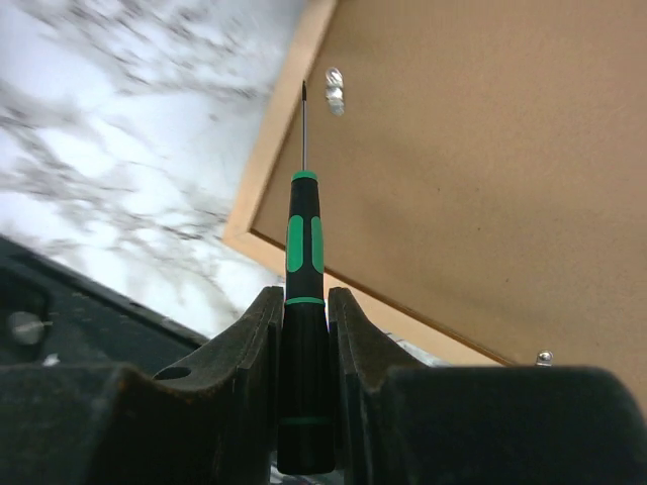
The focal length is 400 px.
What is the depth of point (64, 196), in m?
0.295
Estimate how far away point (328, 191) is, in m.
0.228
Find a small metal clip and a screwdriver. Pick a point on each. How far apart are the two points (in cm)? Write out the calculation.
Small metal clip: at (334, 76), depth ≈ 21.3 cm
Screwdriver: at (304, 440), depth ≈ 9.9 cm
Difference in the image plane ≈ 14.0 cm
Depth difference = 21.3 − 9.9 = 11.4 cm
Distance = √(difference in the image plane² + depth difference²) = √(14.0² + 11.4²) = 18.1 cm
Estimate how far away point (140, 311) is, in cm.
30.1
